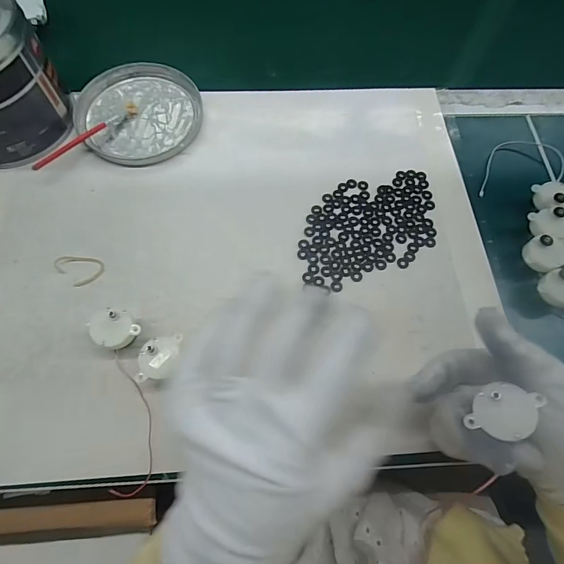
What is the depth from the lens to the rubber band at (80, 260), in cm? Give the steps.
Opposite edges: (53, 266), (105, 269)
Physical size parallel to the image plane ~ 4.6 cm
Apparent size = sqrt((105 - 53)**2 + (269 - 266)**2) = 52 px
Focal length ~ 360 px
Depth = focal length * physical size / apparent size = 360 * 4.6 / 52 = 31.8 cm
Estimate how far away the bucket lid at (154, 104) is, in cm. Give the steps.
Opposite edges: (72, 114), (203, 114)
Physical size parallel to the image plane ~ 14.1 cm
Apparent size = 203 - 72 = 131 px
Depth = focal length * physical size / apparent size = 360 * 14.1 / 131 = 38.7 cm
